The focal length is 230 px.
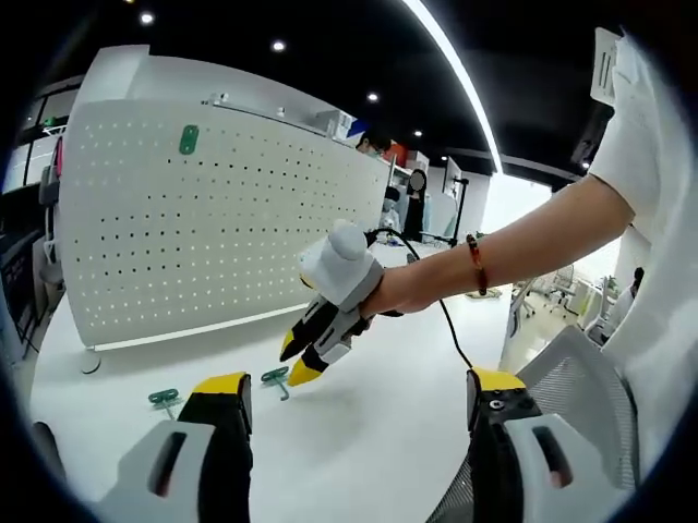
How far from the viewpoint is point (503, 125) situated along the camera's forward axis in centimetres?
281.2

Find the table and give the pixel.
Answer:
(360, 447)

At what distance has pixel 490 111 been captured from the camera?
101.15 inches

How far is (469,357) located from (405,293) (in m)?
0.30

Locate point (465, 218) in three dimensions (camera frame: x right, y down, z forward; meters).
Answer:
(2.795, -1.232, 5.290)

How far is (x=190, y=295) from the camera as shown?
0.30m

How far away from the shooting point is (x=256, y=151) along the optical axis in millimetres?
317

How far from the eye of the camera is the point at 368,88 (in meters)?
2.84

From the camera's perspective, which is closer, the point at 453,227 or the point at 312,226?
the point at 312,226

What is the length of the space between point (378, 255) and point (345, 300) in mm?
1001

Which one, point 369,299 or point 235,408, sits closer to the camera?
point 235,408

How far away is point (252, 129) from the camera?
0.964ft

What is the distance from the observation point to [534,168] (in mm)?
3485

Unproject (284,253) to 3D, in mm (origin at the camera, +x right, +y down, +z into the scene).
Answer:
(-136, -26, 430)

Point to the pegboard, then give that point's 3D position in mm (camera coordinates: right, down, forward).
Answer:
(218,229), at (-214, -59, 314)

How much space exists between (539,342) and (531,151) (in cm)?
368.5

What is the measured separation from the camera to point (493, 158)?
385.7cm

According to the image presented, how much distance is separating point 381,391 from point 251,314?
0.911 feet

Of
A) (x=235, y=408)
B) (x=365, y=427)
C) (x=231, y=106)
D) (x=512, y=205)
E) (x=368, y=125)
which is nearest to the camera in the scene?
(x=235, y=408)
